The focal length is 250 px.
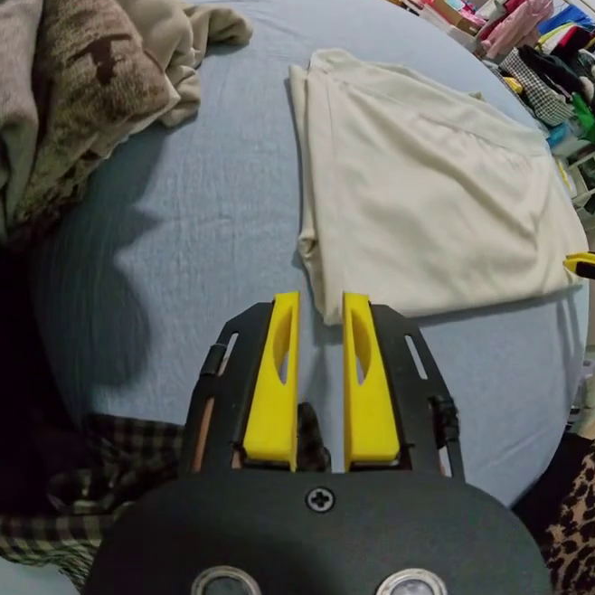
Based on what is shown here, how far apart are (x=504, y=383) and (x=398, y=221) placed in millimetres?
253

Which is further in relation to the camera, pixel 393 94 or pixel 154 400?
pixel 393 94

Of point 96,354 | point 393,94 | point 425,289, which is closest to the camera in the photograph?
point 96,354

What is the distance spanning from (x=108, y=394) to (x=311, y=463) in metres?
0.182

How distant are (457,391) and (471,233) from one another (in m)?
0.185

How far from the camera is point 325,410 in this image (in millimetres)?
211

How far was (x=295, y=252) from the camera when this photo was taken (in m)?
0.231

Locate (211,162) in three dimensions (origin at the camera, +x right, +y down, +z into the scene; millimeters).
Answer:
(-90, -137, 233)

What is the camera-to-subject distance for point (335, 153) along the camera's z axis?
0.231 m

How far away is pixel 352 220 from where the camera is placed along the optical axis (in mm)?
231

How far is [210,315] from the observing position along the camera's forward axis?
0.209 m

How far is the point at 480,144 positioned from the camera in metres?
0.307

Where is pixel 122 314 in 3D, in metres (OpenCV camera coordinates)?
(-0.154, 0.014, 0.196)

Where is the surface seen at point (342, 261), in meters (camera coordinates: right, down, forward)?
(0.037, -0.030, 0.207)

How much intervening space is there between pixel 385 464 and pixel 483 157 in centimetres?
44.8

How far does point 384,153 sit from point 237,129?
0.169 metres

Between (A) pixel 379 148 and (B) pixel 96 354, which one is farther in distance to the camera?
(A) pixel 379 148

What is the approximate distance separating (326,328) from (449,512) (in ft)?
0.616

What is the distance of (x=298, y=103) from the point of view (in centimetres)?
25.0

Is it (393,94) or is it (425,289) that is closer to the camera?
(425,289)

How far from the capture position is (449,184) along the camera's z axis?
26.3cm

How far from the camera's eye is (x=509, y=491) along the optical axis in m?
0.232

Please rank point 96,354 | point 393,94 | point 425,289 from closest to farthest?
point 96,354, point 425,289, point 393,94
